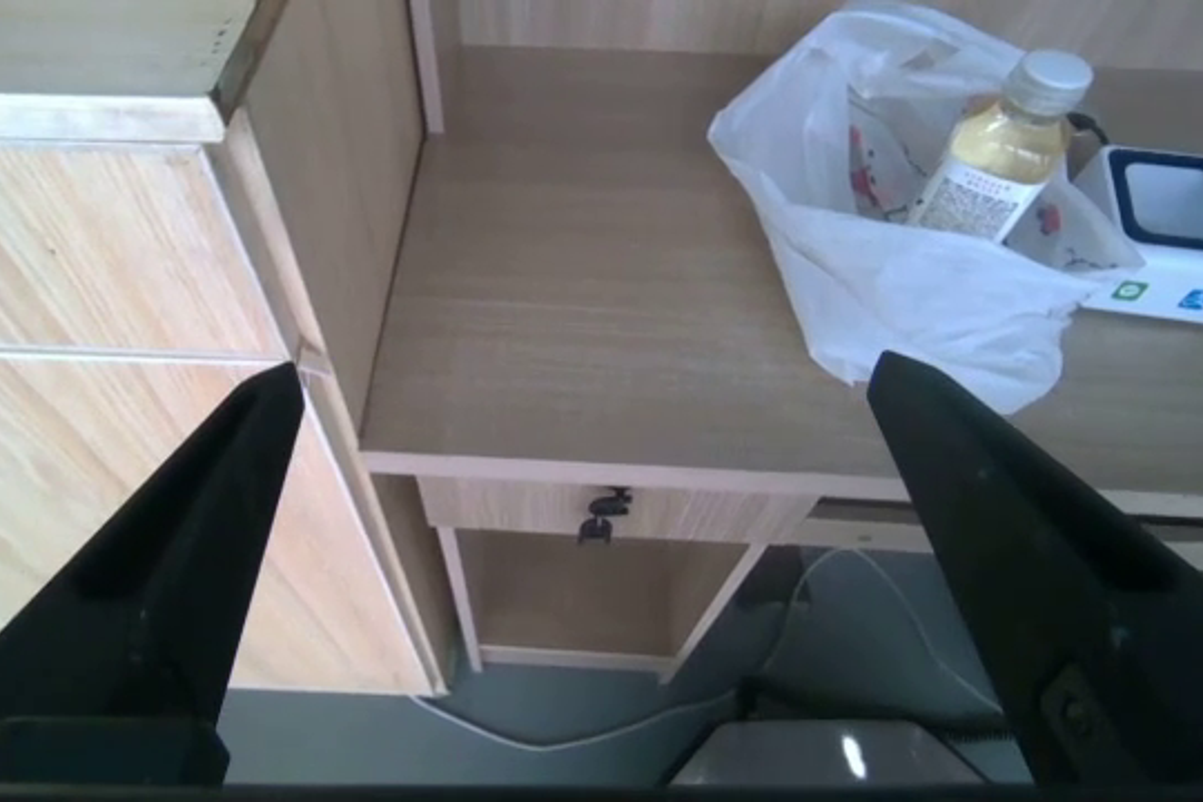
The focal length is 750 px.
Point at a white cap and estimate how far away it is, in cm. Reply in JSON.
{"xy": [1045, 85], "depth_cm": 39.6}
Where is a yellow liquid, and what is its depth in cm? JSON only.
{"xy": [1008, 143], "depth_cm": 42.0}
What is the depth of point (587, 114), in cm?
65.6
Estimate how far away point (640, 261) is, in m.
0.555
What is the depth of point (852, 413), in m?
0.481
